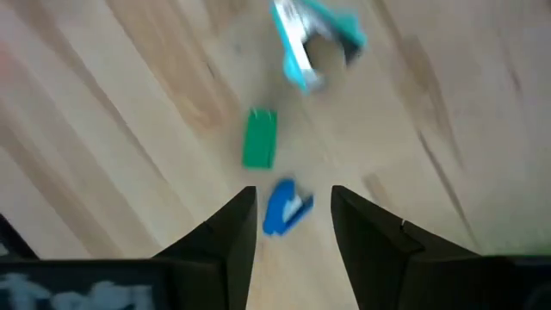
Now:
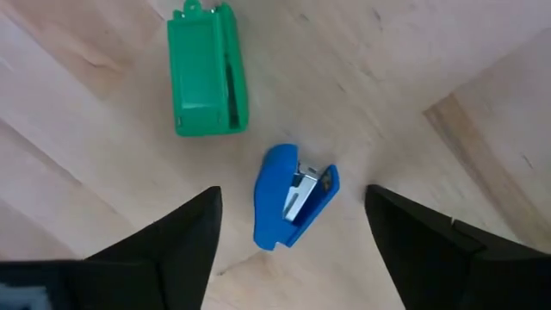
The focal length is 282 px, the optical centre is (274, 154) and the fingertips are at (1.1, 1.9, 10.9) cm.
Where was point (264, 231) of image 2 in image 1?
[270, 224]
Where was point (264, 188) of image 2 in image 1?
[274, 201]
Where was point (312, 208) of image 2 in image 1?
[297, 218]
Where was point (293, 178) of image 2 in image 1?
[289, 197]
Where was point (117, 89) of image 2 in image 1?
[208, 133]
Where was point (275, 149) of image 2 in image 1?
[282, 183]
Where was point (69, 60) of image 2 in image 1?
[186, 112]
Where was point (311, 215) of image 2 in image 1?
[296, 221]
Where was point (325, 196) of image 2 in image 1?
[305, 211]
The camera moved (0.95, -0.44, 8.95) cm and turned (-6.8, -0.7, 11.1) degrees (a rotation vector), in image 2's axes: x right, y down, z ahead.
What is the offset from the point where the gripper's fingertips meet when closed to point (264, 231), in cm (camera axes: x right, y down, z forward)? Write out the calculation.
In image 1: (270, 224)
Lens distortion: small
With the camera's turn undone = (270, 224) rotated by (6.8, 0.7, -11.1) degrees = (284, 189)
Parallax in y = 189 - 231 = -42 px
Pixels from centre = 189 - 154 = 35 px
Depth = (focal length * move down - pixels from centre * move ahead) / parallax = (282 * (-0.44) - 35 * 8.95) / (-42) = (-124.08 - 313.25) / (-42) = -437.33 / (-42) = 10.4 cm
Right of the camera = (x - centre x) * depth / focal length = (264 - 274) * 10.4 / 282 = -0.4 cm
Down from the camera = (y - centre y) * depth / focal length = (231 - 154) * 10.4 / 282 = 2.8 cm
From the fingertips = (right, down, depth) - fingertips = (-0.4, 2.8, 10.4) - (1.1, 1.9, 10.9) = (-1.5, 0.9, -0.5) cm
Between the fingers? yes
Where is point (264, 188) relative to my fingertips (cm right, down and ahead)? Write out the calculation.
In image 1: (274, 201)
Lens distortion: small
With the camera's turn undone = (274, 201) rotated by (6.8, 0.7, -11.1) degrees = (283, 166)
Parallax in y = 166 - 188 = -22 px
Pixels from centre = 166 - 154 = 12 px
Depth = (focal length * move down - pixels from centre * move ahead) / parallax = (282 * (-0.44) - 12 * 8.95) / (-22) = (-124.08 - 107.4) / (-22) = -231.48 / (-22) = 10.5 cm
Right of the camera = (x - centre x) * depth / focal length = (264 - 274) * 10.5 / 282 = -0.4 cm
Down from the camera = (y - centre y) * depth / focal length = (188 - 154) * 10.5 / 282 = 1.3 cm
From the fingertips = (right, down, depth) - fingertips = (-0.4, 1.3, 10.5) - (1.1, 1.9, 10.9) = (-1.5, -0.6, -0.4) cm
Between the fingers? yes
